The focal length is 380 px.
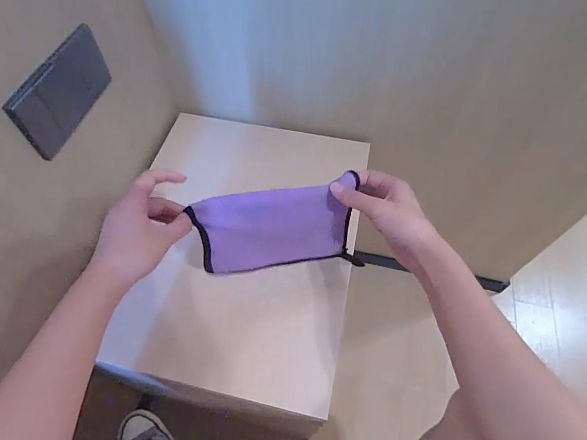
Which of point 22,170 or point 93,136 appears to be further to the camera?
point 93,136

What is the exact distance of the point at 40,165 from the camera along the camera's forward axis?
466mm

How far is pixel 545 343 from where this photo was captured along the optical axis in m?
1.084

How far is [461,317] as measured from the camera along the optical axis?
33.0 cm

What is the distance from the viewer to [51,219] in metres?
0.500

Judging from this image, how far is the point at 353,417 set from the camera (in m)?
1.039

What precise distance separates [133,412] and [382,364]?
25.59 inches

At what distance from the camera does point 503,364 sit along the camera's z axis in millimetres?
298

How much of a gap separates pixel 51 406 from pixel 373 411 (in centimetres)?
94.3

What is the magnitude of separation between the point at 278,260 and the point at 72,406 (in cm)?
27.6

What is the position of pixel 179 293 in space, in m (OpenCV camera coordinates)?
(-0.172, 0.112, 0.564)

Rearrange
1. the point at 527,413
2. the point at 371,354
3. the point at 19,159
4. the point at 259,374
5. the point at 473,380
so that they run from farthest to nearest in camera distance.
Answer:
the point at 371,354, the point at 259,374, the point at 19,159, the point at 473,380, the point at 527,413

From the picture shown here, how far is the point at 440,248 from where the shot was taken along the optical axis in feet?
1.177

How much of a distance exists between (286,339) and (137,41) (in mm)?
515

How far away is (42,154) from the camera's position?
0.465 m

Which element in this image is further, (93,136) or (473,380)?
(93,136)

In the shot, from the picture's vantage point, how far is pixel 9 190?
0.426m

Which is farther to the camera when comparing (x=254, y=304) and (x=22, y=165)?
(x=254, y=304)

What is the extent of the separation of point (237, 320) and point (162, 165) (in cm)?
32.3

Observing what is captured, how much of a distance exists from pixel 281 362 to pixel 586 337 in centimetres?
103.0

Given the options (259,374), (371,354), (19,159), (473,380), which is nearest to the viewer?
(473,380)

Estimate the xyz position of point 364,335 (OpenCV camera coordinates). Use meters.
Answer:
(0.200, 0.328, 1.066)

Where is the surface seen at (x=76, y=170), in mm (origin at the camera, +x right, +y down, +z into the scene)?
(-309, -70, 530)
